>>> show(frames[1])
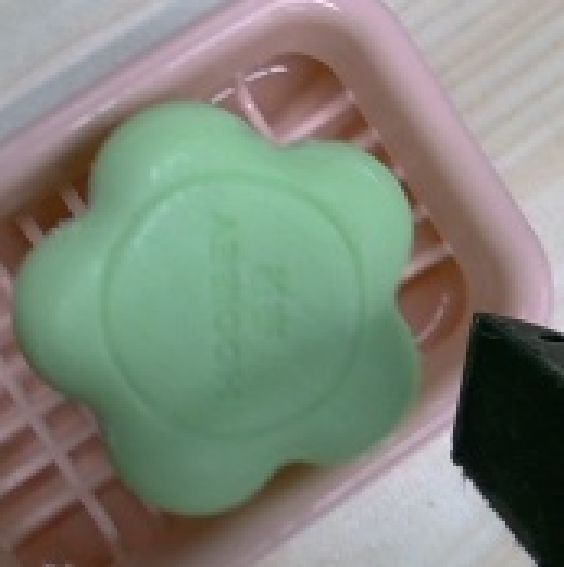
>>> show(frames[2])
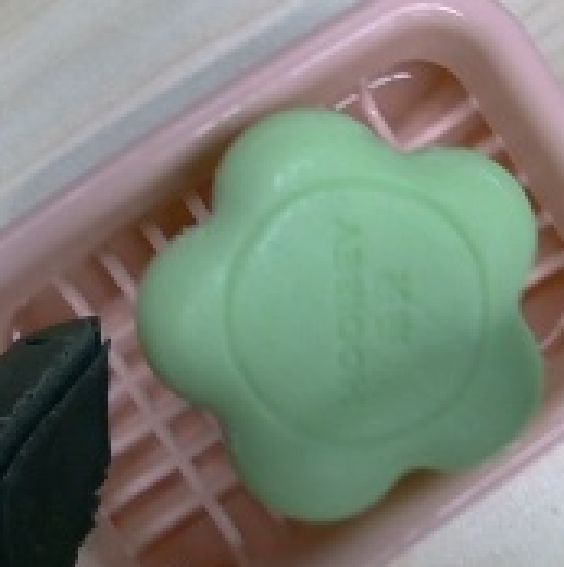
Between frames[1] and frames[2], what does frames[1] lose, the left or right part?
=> Left
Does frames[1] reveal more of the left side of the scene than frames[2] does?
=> No
